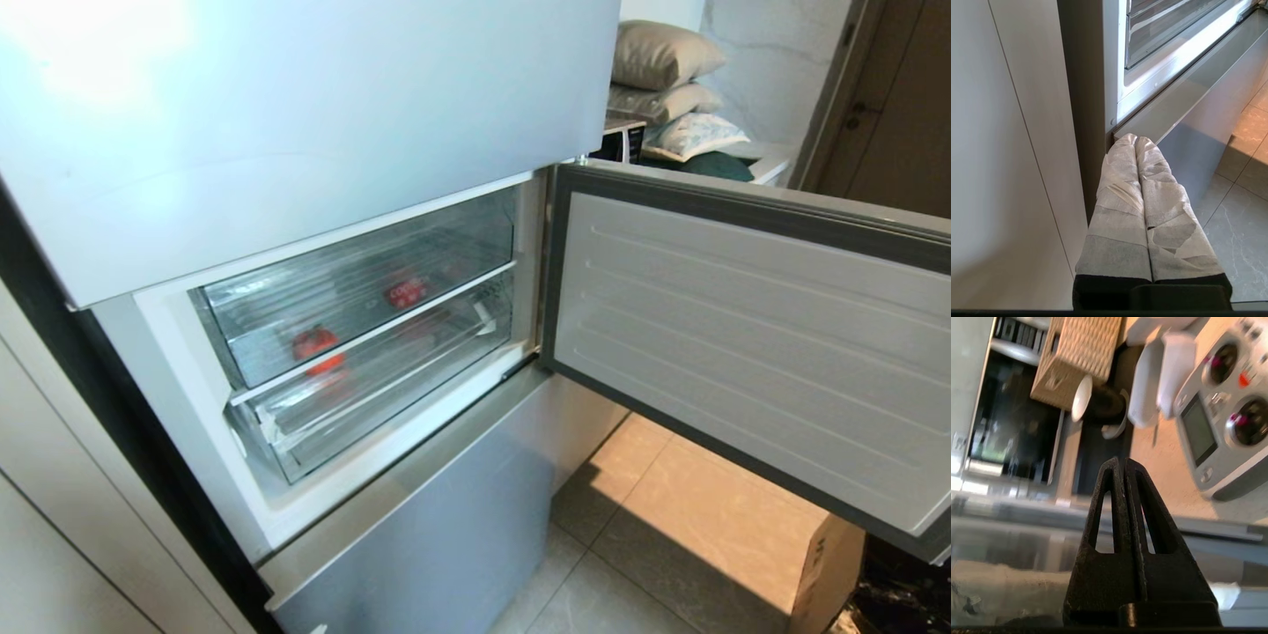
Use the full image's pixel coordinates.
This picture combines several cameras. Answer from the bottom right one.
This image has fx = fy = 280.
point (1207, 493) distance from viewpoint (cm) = 34.4
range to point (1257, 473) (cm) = 31.9
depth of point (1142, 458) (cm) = 54.3
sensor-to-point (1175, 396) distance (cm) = 43.2
